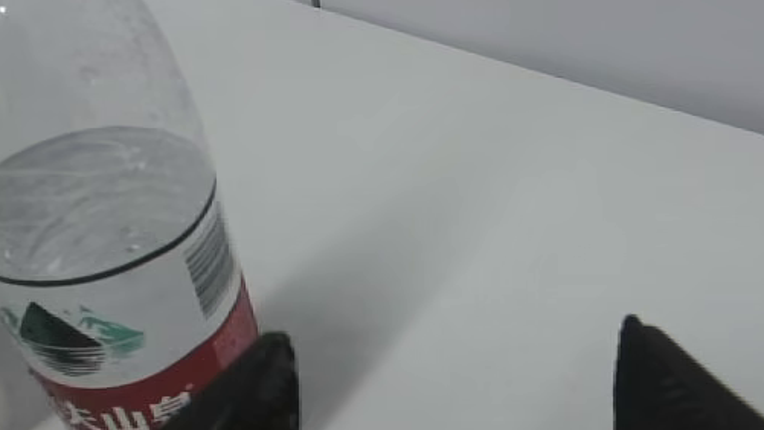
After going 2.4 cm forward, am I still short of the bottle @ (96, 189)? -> yes
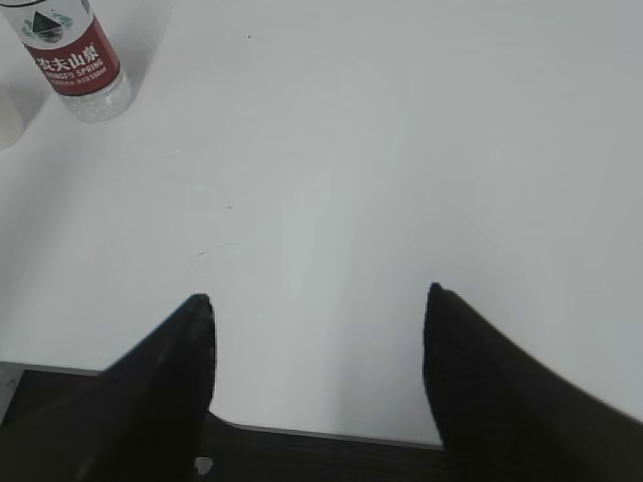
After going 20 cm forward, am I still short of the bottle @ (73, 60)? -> yes
